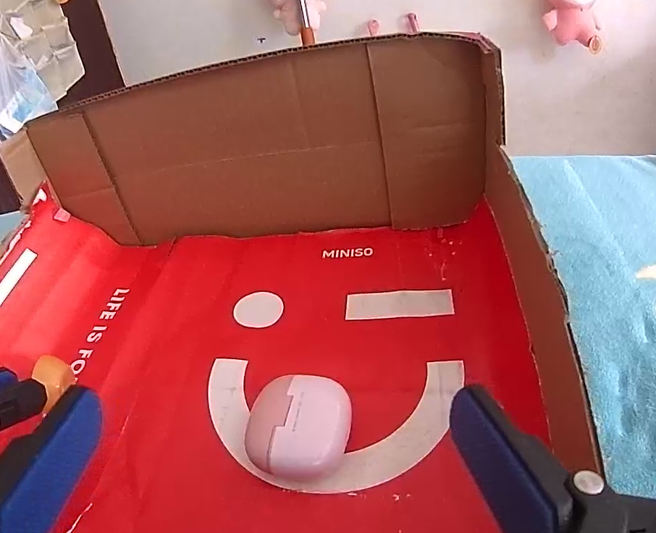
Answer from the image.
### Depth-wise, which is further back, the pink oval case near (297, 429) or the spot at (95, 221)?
The spot at (95, 221)

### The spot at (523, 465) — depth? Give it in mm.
78mm

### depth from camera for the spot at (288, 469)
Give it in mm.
172mm

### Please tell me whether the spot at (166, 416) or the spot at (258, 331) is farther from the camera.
The spot at (258, 331)

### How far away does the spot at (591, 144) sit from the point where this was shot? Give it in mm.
1176mm

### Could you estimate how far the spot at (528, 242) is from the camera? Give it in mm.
190mm

